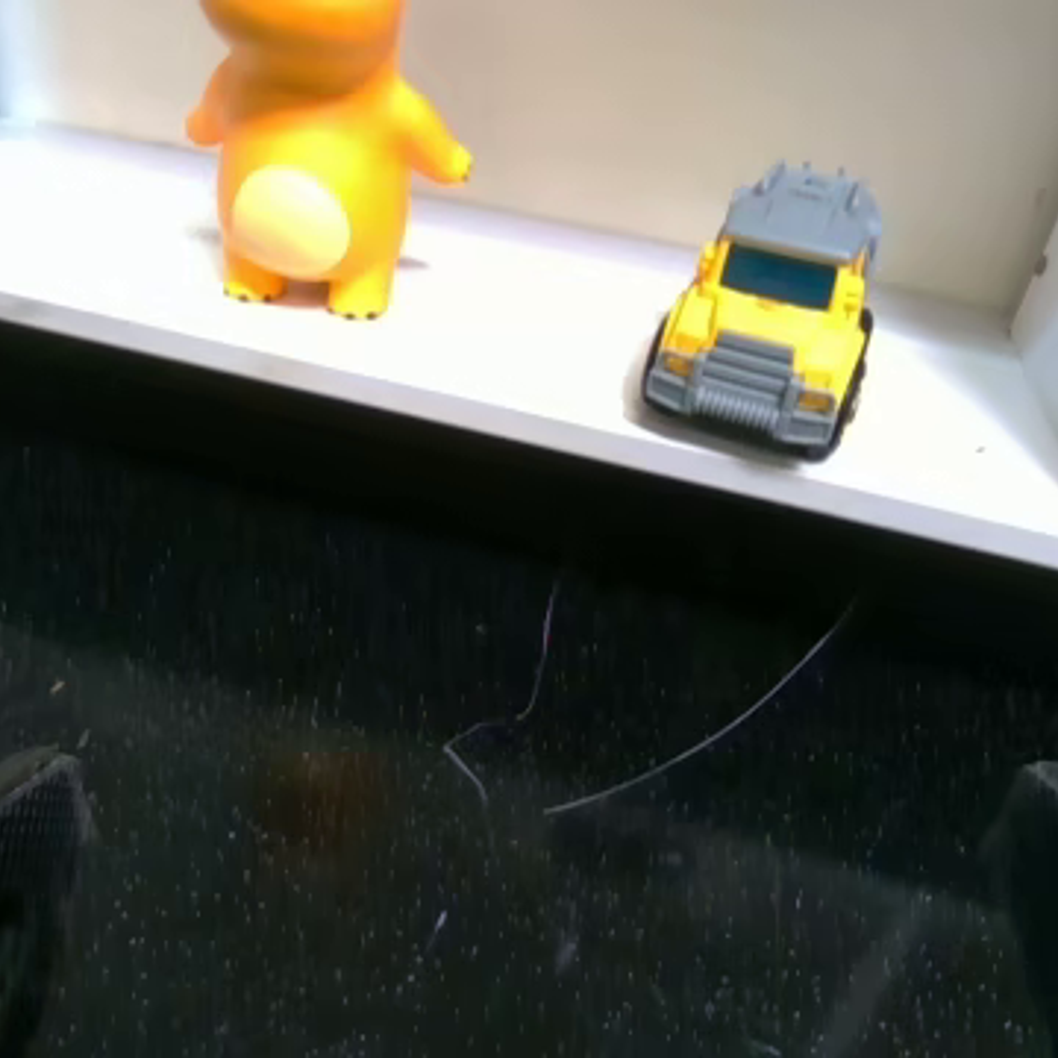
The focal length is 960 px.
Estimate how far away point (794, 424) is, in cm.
27.2
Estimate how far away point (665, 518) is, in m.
0.419
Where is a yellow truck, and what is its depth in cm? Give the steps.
Location: (756, 357)
Opposite edges: (698, 275), (871, 331)
Size in the image = √((871 − 698)² + (331 − 275)²) = 182 px
Physical size ≈ 5.4 cm
Distance = focal length × physical size ÷ size in the image = 960 × 5.4 ÷ 182 = 28.5 cm
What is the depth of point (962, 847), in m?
0.289
